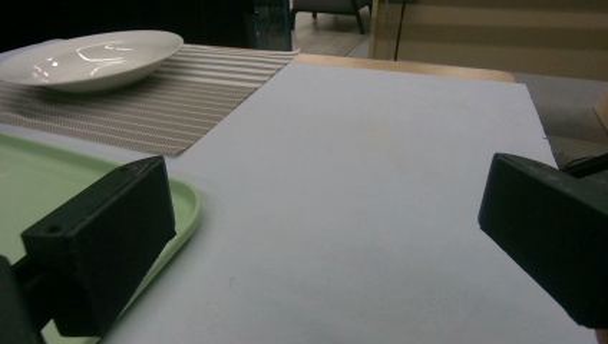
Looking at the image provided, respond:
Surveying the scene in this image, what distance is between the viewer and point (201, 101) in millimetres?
351

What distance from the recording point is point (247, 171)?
245 mm

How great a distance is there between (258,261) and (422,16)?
1.428m

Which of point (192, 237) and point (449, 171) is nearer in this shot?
point (192, 237)

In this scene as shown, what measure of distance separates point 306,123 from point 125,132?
176 mm

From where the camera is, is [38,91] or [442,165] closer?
[442,165]

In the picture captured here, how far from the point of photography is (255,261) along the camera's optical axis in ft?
0.582

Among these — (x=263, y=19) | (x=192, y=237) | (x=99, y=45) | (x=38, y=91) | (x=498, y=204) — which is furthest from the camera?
(x=263, y=19)

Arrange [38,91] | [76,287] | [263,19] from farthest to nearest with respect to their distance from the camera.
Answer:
[263,19] > [38,91] > [76,287]

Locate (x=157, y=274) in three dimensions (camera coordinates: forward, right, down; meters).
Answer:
(0.174, -0.082, 0.058)

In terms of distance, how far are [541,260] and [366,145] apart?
201 mm

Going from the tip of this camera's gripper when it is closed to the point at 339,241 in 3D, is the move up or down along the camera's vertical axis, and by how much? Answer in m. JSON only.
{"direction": "down", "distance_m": 0.035}

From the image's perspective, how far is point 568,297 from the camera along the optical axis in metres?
0.065

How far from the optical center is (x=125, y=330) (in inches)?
5.88

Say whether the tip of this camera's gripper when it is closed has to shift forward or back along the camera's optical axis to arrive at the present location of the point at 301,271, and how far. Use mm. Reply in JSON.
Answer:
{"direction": "forward", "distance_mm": 58}

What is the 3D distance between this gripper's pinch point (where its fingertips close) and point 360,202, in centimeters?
10.4

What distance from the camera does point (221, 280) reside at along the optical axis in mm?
169

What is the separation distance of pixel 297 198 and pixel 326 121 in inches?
4.42

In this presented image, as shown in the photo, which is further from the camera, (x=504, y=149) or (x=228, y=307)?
(x=504, y=149)

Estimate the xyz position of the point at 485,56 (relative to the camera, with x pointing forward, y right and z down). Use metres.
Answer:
(1.318, 0.774, -0.491)

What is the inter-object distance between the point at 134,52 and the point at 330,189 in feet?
1.316

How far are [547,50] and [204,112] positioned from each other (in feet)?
4.872

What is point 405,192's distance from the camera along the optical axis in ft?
0.709

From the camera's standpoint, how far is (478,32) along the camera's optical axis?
127.9 centimetres

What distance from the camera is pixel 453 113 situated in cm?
30.3

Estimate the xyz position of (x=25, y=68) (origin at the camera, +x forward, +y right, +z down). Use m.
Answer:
(0.379, -0.341, -0.127)

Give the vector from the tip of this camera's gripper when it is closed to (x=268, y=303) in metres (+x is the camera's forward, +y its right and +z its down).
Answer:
(0.045, -0.026, 0.060)
